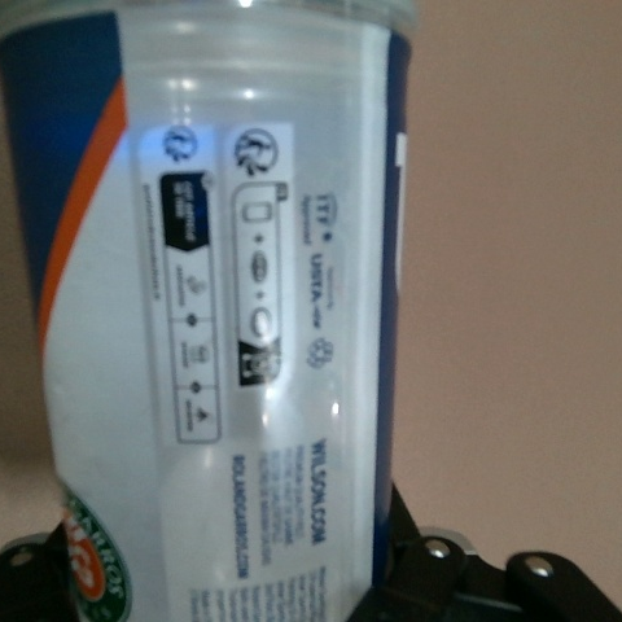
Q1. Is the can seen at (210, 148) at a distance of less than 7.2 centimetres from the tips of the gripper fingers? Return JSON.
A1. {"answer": false}

